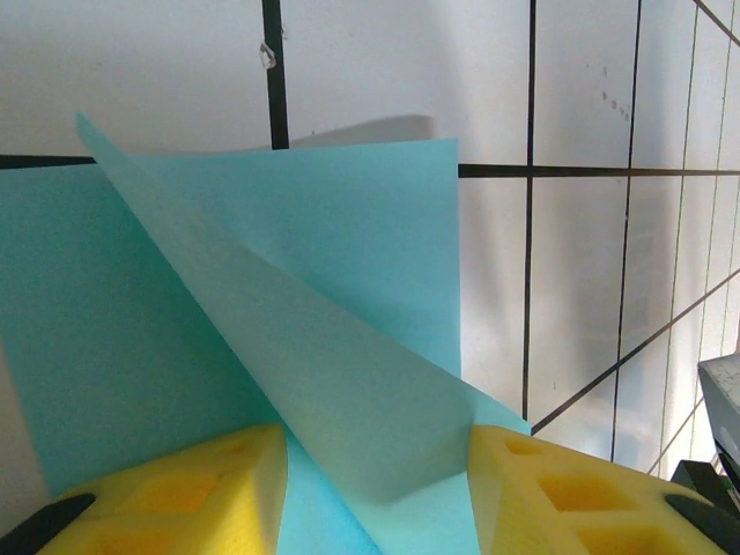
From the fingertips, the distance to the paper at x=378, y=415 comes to 1.1 centimetres.
